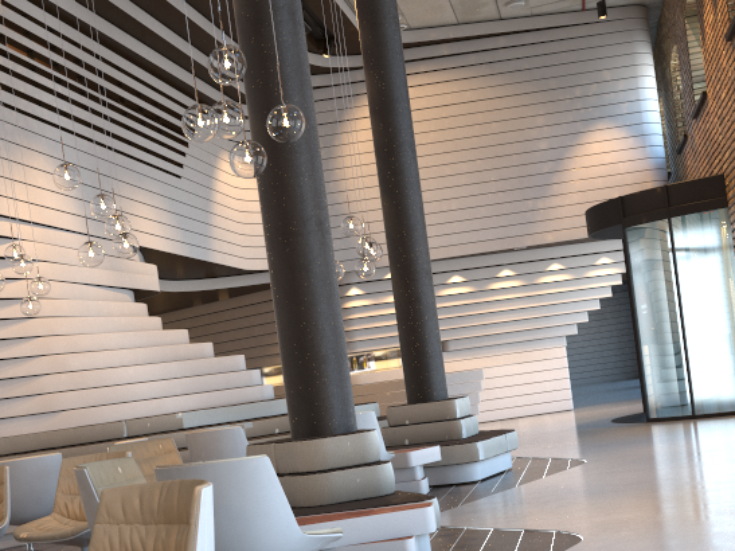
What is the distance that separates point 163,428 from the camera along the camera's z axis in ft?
37.5

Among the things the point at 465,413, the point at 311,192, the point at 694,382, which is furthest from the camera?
the point at 694,382

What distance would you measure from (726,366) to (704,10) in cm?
406

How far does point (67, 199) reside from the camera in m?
11.9

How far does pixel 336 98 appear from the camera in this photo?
19.1 m

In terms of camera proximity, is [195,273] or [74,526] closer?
[74,526]

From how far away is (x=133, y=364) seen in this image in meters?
11.8

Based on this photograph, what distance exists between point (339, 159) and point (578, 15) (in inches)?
166

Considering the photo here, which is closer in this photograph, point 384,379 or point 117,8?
point 117,8

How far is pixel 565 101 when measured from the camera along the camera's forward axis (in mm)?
19246

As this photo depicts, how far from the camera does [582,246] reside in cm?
1998

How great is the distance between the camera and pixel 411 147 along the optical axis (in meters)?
11.0

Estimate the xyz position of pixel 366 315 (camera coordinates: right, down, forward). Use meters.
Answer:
(-0.03, 0.65, 19.36)

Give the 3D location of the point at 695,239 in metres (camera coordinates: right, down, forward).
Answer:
(3.78, -0.38, 14.47)

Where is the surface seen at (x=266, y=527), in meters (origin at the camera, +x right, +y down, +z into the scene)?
(-0.38, 0.96, 4.43)

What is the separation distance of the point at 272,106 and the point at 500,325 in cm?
1395

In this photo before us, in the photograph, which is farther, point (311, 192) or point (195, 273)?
point (195, 273)

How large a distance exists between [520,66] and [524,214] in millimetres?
2265

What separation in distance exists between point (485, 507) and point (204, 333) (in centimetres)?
1366

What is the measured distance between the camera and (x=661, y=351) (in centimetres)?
1468

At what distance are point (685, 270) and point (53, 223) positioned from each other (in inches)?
292

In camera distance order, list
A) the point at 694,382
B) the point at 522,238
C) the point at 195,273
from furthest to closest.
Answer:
the point at 522,238 → the point at 195,273 → the point at 694,382

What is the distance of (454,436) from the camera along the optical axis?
10471 millimetres
